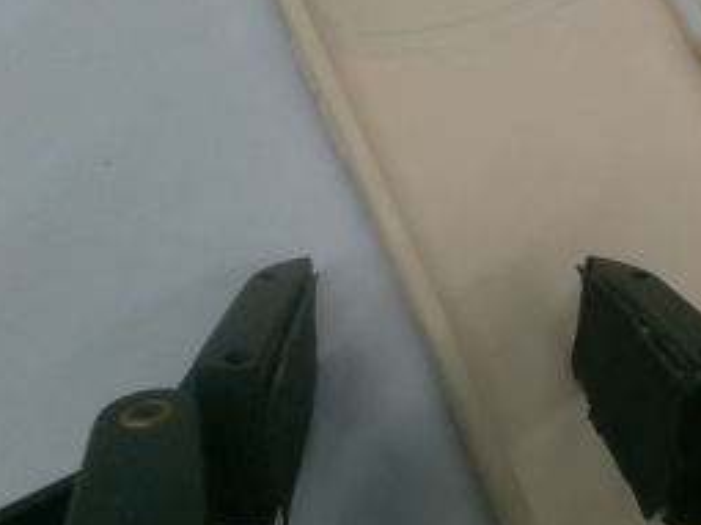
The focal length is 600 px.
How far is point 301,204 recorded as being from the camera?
11.6 centimetres

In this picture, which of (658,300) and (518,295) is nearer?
(658,300)

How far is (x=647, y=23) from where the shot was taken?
125 mm

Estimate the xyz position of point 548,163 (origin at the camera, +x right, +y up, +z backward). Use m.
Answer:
(0.040, 0.020, -0.117)

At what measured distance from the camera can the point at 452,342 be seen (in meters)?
0.107

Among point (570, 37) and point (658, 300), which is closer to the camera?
point (658, 300)

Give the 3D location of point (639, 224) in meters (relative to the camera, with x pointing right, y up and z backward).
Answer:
(0.057, 0.008, -0.114)

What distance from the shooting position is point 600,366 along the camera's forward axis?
8.3cm

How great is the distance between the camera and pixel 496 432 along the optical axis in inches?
4.06

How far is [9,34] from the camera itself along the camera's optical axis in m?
0.125

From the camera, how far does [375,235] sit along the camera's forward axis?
0.377ft

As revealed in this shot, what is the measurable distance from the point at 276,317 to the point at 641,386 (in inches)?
1.85

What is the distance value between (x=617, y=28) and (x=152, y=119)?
9.9 cm

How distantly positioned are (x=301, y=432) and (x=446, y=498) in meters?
0.036

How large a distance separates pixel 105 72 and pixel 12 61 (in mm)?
19

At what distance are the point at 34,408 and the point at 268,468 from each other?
6.1 centimetres

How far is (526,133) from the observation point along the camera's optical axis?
118mm

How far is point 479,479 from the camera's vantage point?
10.3cm

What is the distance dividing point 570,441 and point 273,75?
0.298ft

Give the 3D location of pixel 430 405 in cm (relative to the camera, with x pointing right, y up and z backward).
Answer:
(1.5, -2.6, -10.7)

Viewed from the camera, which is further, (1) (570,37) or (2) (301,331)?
(1) (570,37)
